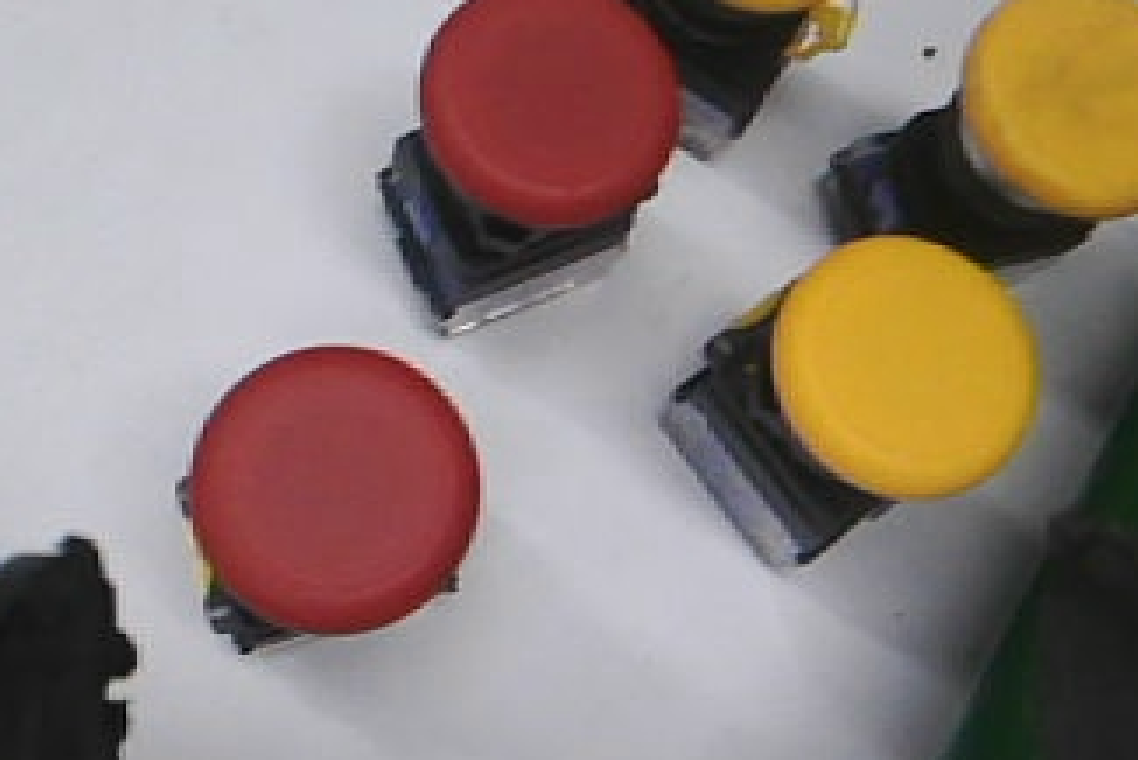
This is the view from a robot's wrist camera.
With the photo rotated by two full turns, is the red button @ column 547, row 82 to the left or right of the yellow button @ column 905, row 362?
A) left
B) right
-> A
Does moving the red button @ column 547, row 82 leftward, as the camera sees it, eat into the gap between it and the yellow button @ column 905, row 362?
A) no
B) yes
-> A
